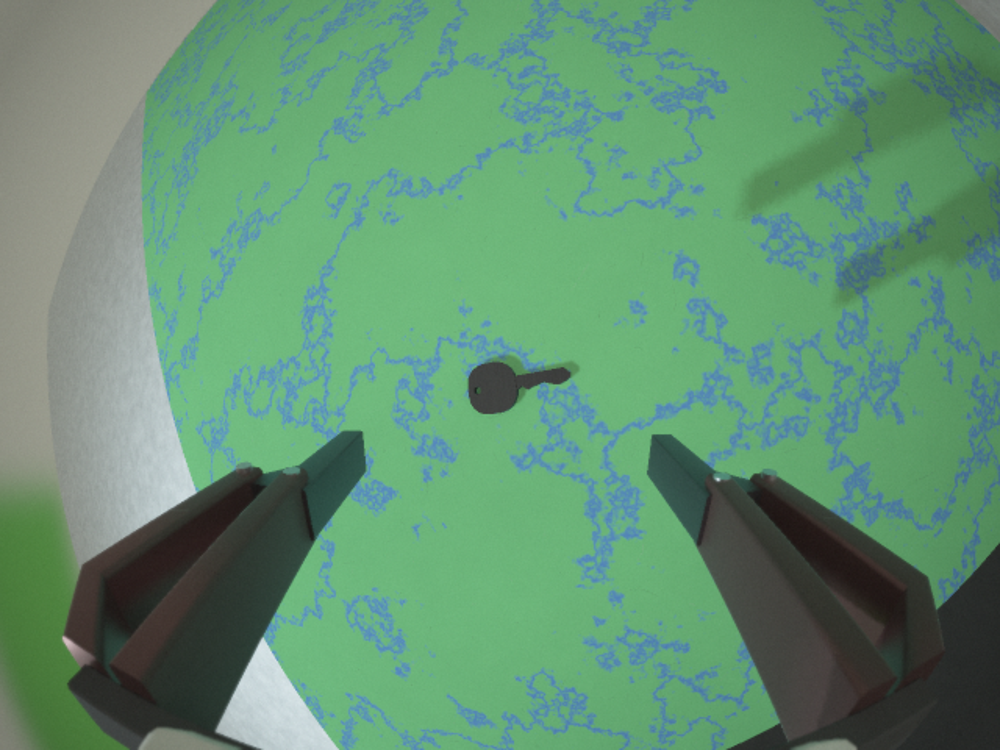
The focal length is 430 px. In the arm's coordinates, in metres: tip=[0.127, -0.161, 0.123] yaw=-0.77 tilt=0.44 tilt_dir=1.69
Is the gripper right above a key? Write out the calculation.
Key: at (505, 385)
Spot straight below the gripper: (561, 438)
Gap right in the image ≈ -0.030 m
Gap up in the image ≈ 0.028 m
Image right, in the arm's axes = (cos(yaw), sin(yaw)) = (cos(-0.77), sin(-0.77)) = (0.718, -0.696)
Image up, in the arm's axes = (-sin(yaw), cos(yaw)) = (0.696, 0.718)
Move = gap right · image right + gap up · image up = -0.030 · (0.718, -0.696) + 0.028 · (0.696, 0.718) = (-0.002, 0.041) m
Target = tip + move = (0.127, -0.161) + (-0.002, 0.041) = (0.125, -0.120) m
Distance to move = √((-0.002)² + 0.041²) = 0.041 m
Lined up (within 0.02 m)? 0.041 ≥ 0.02, so no
